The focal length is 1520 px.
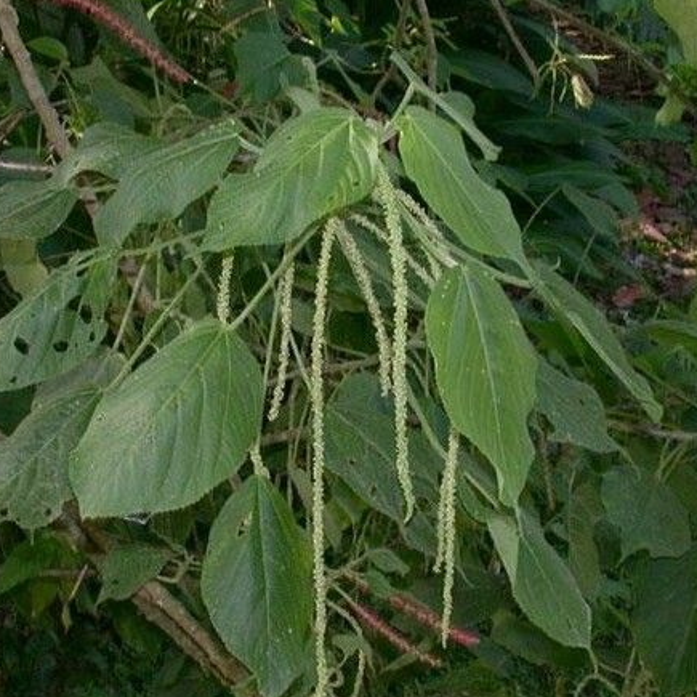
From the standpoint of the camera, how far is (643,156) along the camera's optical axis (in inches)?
219

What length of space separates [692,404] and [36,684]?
130 centimetres

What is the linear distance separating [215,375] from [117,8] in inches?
32.7

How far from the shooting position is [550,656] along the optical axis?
1483mm

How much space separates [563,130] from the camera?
4.30 metres

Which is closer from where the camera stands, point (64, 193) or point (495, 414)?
point (495, 414)

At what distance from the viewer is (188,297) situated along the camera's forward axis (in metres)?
1.19

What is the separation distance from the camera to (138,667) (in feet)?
8.62

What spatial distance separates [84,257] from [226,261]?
119mm

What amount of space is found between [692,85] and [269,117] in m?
0.84

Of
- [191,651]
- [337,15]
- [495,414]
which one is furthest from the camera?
[337,15]

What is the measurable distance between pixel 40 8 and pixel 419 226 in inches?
48.7

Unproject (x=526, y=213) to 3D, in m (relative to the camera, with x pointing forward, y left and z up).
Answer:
(4.17, -0.49, 0.37)

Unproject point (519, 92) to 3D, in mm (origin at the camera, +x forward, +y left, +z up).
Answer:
(4307, -486, 726)

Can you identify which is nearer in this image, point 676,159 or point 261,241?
point 261,241

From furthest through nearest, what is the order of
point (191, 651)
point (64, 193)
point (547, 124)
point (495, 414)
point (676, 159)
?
point (676, 159) → point (547, 124) → point (191, 651) → point (64, 193) → point (495, 414)

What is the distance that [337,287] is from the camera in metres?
1.21

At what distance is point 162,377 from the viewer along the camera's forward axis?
2.44ft

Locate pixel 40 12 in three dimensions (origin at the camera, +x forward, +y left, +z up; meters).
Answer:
(1.85, 0.38, 0.41)

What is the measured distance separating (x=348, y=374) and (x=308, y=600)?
1.02ft

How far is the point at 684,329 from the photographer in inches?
49.9

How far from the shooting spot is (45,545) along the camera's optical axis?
1459 mm

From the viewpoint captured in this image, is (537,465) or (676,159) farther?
(676,159)
